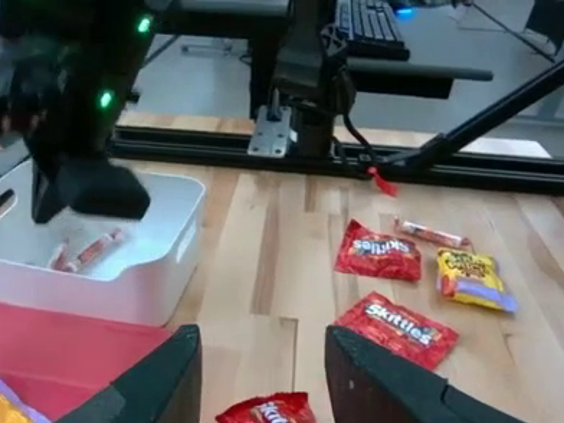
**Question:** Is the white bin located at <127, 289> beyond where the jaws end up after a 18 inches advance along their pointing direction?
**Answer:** no

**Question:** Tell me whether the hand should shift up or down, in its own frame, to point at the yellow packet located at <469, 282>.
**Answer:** down

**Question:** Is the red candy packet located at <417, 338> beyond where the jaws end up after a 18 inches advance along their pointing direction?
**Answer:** no

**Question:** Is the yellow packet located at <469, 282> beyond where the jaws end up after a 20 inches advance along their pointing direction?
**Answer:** no

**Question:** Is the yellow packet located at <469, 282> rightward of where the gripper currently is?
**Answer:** yes

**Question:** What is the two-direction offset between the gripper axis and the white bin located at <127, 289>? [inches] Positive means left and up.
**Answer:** (+3.3, -3.4)

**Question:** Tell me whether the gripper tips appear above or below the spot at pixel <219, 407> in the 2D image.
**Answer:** above

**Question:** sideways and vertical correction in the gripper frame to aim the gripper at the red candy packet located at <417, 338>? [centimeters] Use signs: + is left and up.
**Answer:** (-15.2, -13.6)

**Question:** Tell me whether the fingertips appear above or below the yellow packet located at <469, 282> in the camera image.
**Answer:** below

